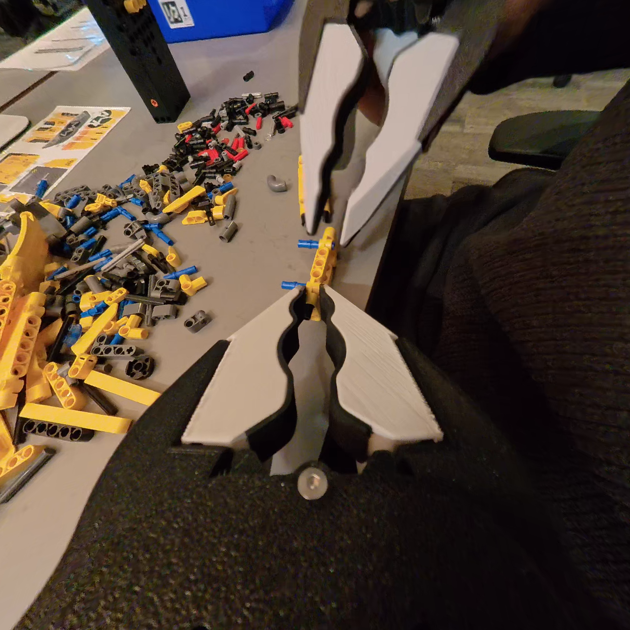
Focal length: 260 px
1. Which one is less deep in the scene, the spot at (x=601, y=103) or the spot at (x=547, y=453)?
the spot at (x=547, y=453)
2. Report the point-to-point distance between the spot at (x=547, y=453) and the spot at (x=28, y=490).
~0.261 m
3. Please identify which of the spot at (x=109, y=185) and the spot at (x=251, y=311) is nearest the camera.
the spot at (x=251, y=311)
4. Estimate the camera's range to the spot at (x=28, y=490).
~0.144 m
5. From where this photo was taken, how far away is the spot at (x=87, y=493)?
~0.139 m
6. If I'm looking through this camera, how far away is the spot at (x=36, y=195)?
~0.267 m
